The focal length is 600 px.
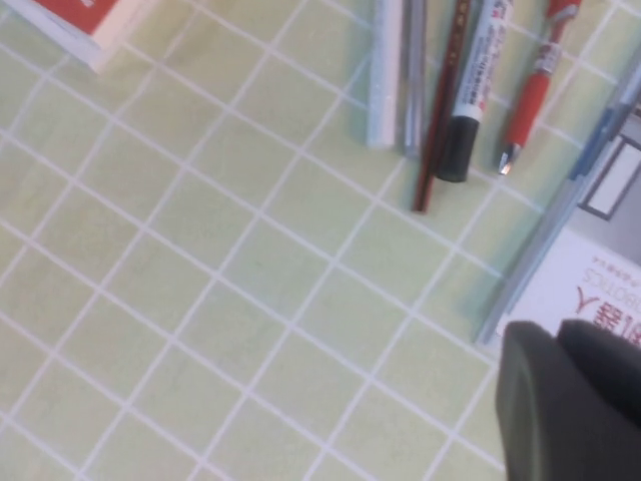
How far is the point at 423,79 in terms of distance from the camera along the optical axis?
317 millimetres

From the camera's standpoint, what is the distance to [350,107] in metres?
0.322

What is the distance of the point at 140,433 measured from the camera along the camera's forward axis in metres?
0.307

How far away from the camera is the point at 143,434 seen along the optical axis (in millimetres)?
307

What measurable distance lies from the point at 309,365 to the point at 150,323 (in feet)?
0.280

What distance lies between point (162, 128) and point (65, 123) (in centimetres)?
5.4

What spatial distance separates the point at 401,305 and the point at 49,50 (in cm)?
23.7

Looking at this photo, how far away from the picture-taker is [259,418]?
11.96 inches

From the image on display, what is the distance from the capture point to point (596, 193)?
294mm

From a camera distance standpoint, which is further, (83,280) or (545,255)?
(83,280)

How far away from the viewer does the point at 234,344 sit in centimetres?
31.0

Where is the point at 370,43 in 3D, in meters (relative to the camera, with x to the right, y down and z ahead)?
(0.031, -0.109, 0.325)

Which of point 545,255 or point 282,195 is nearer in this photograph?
point 545,255

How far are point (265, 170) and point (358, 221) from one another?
5.6 centimetres

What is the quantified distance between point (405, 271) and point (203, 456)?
5.40 inches

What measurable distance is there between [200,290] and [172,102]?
103 millimetres

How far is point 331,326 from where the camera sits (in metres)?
0.307

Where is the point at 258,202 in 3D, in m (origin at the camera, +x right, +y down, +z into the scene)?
(-0.028, -0.023, 0.318)

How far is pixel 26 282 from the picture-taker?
0.322 metres

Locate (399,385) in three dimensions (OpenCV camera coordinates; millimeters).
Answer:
(43, 69, 301)

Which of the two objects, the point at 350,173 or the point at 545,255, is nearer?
the point at 545,255
